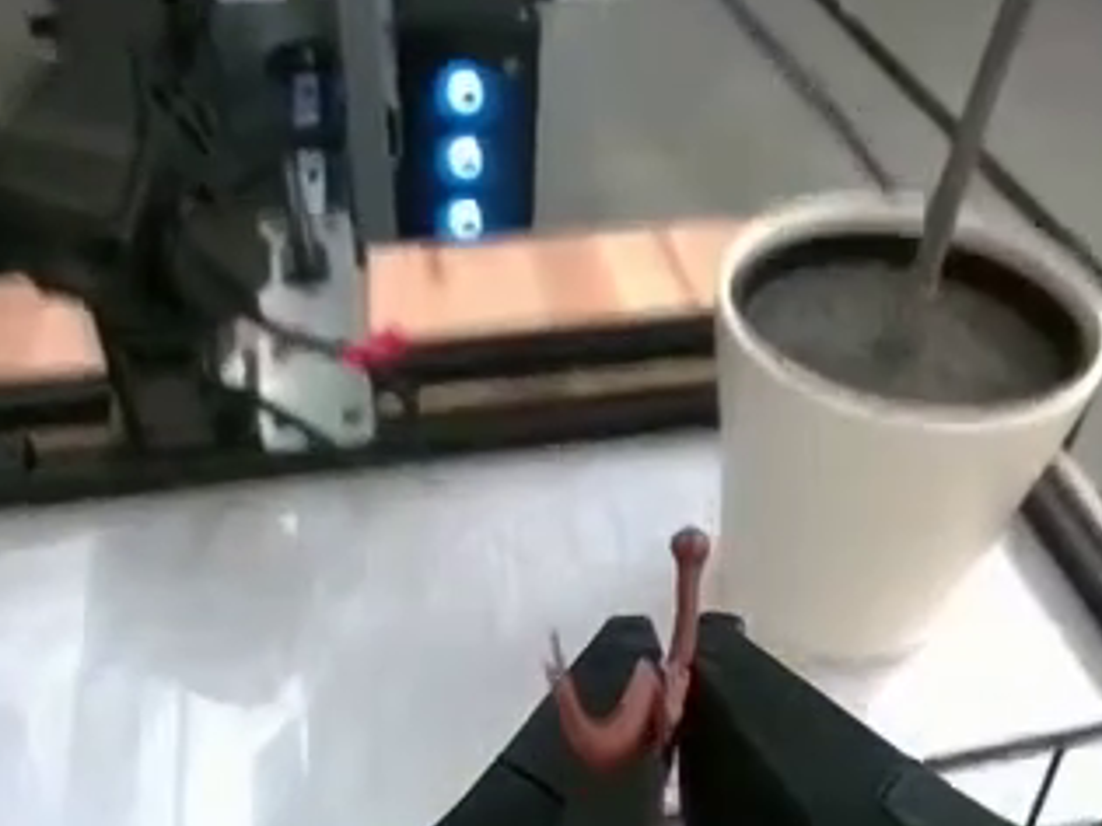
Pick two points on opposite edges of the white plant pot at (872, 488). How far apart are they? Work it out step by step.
Real size ≈ 11.0 cm
Edge pixels: (722, 427), (1072, 427)
Size in the image = 1072 − 722 = 350 px
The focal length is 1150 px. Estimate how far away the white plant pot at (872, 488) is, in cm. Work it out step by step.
Distance from the camera = focal length × real size / size in the image = 1150 × 11.0 / 350 = 36.1 cm
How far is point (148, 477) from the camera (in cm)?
49.4
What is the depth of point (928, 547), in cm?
38.0
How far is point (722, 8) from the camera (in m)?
3.02
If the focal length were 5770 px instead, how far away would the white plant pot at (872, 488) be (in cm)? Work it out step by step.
Distance from the camera = focal length × real size / size in the image = 5770 × 11.0 / 350 = 181.3 cm
